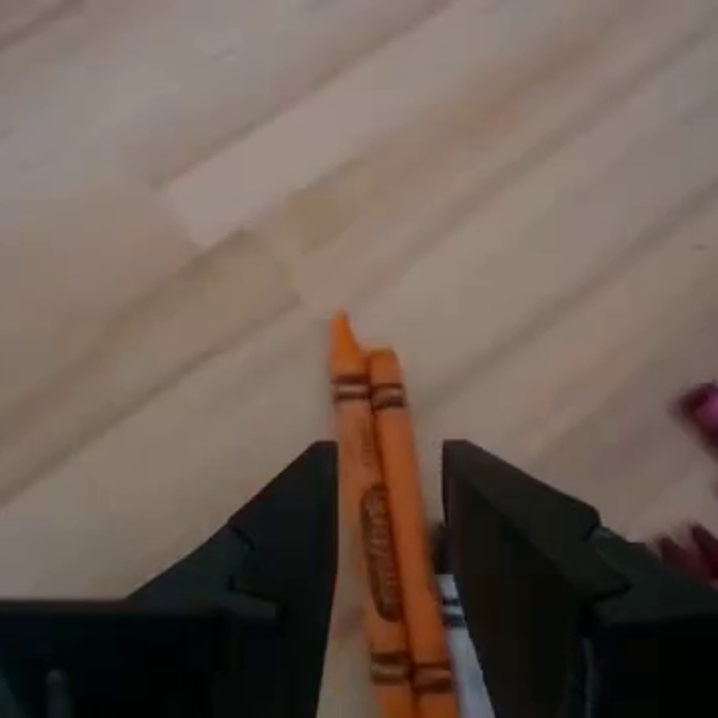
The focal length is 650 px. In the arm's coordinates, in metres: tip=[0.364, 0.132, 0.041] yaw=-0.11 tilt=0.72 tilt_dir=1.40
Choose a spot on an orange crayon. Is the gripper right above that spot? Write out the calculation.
Orange crayon: at (425, 625)
Going straight down, the gripper lands at: (381, 509)
Gap right in the image ≈ 0.009 m
Gap up in the image ≈ -0.024 m
Image right, in the arm's axes = (cos(yaw), sin(yaw)) = (cos(-0.11), sin(-0.11)) = (0.994, -0.110)
Image up, in the arm's axes = (-sin(yaw), cos(yaw)) = (0.110, 0.994)
Move = gap right × image right + gap up × image up = 0.009 × (0.994, -0.110) + (-0.024) × (0.110, 0.994) = (0.006, -0.025) m
New position = tip + move = (0.364, 0.132) + (0.006, -0.025) = (0.370, 0.107) m
Length of the move = √(0.006² + (-0.025)²) = 0.026 m
Lined up (within 0.02 m)? 0.026 ≥ 0.02, so no
